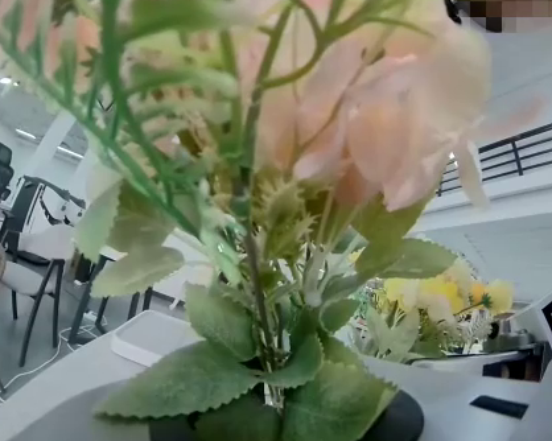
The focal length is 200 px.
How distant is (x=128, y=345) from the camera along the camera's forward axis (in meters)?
0.241

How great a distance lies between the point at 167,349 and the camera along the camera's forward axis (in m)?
0.289

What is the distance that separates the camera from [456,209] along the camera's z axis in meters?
2.164

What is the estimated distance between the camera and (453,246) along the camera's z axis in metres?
2.631

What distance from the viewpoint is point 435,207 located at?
2.461 metres

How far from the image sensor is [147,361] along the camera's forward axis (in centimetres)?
23.8

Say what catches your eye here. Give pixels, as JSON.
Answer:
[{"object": "green leaves", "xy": [252, 388]}]
